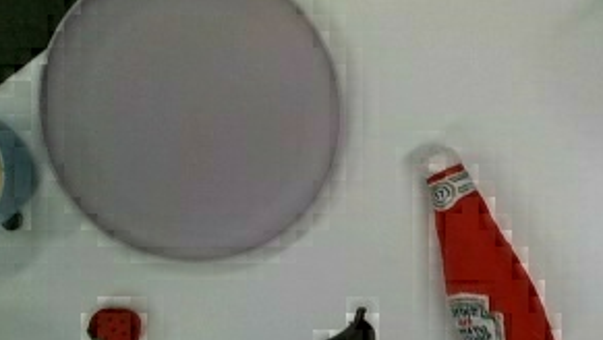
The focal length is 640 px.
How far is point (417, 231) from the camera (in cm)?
52.2
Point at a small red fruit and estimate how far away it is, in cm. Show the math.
Location: (115, 324)
Opposite edges: (88, 331), (139, 331)
Size in the image = 139 - 88 = 51 px
True size ≈ 4.1 cm
Distance = focal length · true size / size in the image = 640 · 4.1 / 51 = 51.5 cm
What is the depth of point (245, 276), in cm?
53.2
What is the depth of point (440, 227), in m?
0.506
